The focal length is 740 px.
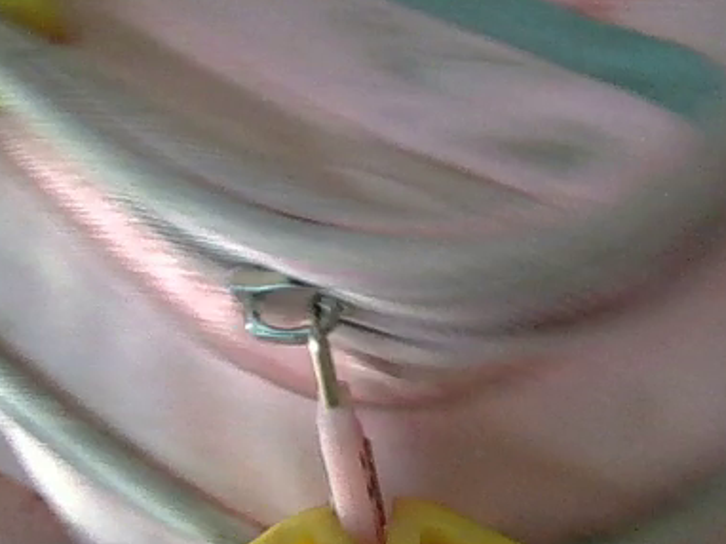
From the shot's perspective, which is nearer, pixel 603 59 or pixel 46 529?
pixel 603 59

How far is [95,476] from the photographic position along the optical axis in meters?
0.116

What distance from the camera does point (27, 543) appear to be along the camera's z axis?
132 millimetres

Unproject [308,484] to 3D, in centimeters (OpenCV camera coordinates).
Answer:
(-0.8, 3.1, 10.8)

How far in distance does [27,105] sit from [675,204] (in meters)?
0.087

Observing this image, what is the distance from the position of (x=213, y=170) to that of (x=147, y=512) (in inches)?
2.11

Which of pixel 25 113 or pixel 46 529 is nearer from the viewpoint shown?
pixel 25 113

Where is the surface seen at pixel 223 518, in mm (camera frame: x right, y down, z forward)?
(-21, 37, 111)

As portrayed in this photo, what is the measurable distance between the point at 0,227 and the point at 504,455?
0.287ft

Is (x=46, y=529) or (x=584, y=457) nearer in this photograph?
(x=584, y=457)

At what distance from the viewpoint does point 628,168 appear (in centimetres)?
9.8

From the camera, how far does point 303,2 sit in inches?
4.24

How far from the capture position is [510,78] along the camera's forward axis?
10.3 cm

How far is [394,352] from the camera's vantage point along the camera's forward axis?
0.105 m

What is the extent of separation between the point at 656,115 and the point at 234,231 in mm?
59

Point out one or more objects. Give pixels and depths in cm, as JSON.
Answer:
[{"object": "metal slider", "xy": [280, 310], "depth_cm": 10.2}]

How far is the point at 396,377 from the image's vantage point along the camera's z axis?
0.107 metres

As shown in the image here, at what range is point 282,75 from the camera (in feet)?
0.349
